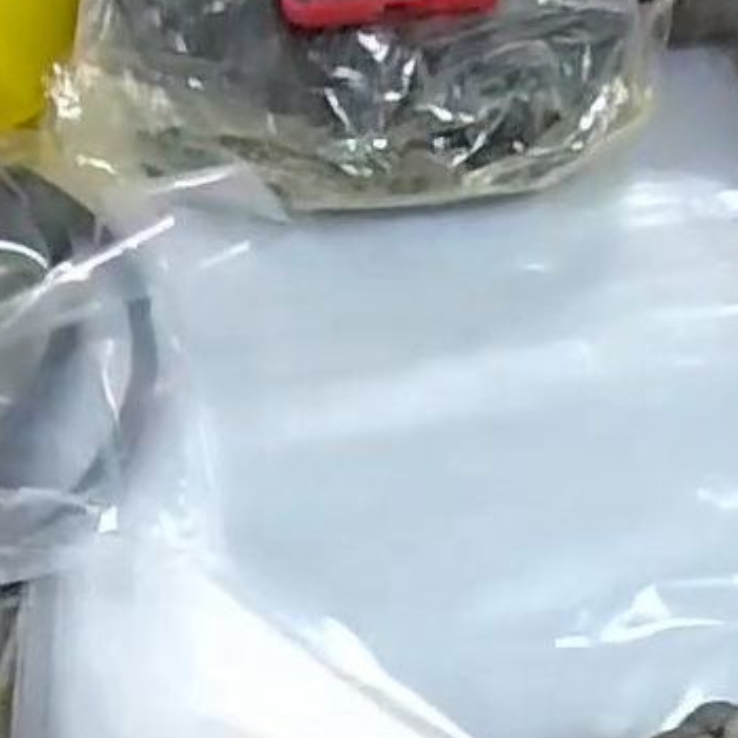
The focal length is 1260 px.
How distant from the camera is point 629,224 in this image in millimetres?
484

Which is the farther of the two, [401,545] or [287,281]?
[287,281]

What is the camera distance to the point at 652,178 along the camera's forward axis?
0.493 m

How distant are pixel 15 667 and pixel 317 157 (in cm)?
20.2

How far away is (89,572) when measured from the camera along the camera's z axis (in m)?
0.386

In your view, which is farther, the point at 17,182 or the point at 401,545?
the point at 17,182

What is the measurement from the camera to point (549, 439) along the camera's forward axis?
43.7cm

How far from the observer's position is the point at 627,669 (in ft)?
1.217

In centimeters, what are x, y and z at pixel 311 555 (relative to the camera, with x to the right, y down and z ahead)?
(-1.9, 6.0, 39.9)

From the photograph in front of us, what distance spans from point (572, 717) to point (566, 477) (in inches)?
3.63

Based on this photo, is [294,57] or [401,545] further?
[294,57]

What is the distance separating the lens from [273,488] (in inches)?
16.23

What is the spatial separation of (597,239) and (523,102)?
0.060 meters

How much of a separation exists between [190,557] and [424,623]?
0.076 metres

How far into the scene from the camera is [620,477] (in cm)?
42.4

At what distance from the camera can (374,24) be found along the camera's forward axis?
17.90 inches

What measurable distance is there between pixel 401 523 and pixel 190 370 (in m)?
0.089

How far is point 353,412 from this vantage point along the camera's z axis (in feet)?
1.440

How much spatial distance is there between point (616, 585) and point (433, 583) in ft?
0.191

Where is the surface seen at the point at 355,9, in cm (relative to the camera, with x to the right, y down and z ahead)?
(-0.5, -12.5, 45.5)

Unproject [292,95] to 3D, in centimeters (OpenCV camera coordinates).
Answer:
(-2.7, -9.5, 45.2)
